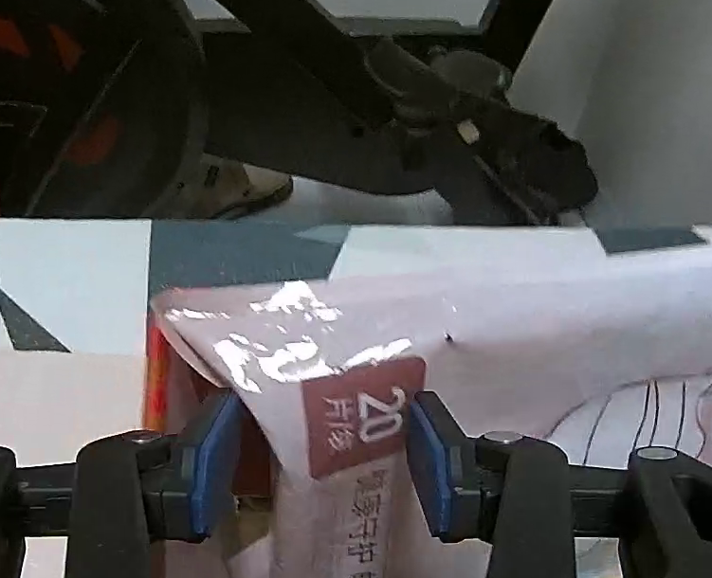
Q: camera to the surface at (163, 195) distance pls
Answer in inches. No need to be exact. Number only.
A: 34
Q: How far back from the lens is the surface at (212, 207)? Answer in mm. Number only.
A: 942
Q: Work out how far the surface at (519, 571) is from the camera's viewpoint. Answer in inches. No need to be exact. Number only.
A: 3
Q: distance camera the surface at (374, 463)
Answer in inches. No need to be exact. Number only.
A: 7
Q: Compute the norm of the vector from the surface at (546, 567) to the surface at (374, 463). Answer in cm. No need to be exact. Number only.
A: 11
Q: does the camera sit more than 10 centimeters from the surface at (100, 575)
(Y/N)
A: N
